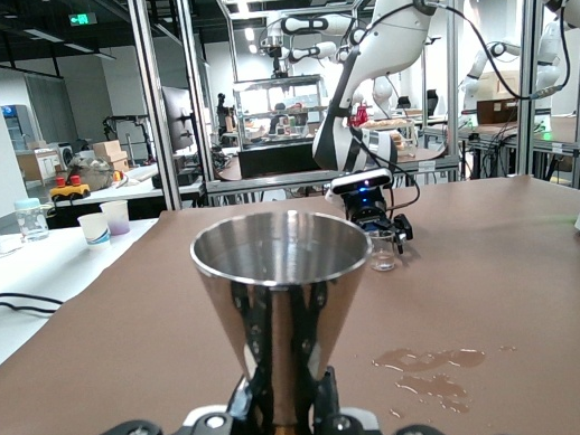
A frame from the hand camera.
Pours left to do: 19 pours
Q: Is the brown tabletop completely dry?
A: No, there is spilled liquid.
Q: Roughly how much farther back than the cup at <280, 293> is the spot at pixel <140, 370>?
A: 416 mm.
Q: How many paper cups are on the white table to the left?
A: There are two paper cups on the white table.
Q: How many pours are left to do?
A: There are 19 pours left to do.
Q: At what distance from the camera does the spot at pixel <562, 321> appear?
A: 507 mm.
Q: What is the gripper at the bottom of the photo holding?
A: A shiny metal cone-shaped cup.
